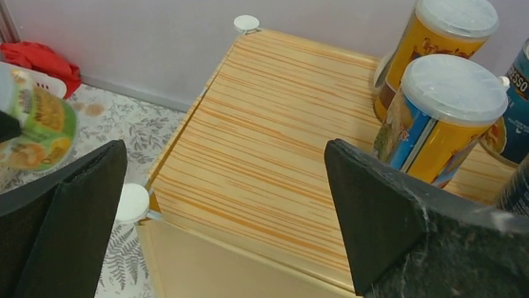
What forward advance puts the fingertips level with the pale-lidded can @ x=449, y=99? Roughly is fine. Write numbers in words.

three inches

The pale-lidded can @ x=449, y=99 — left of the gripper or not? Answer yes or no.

no

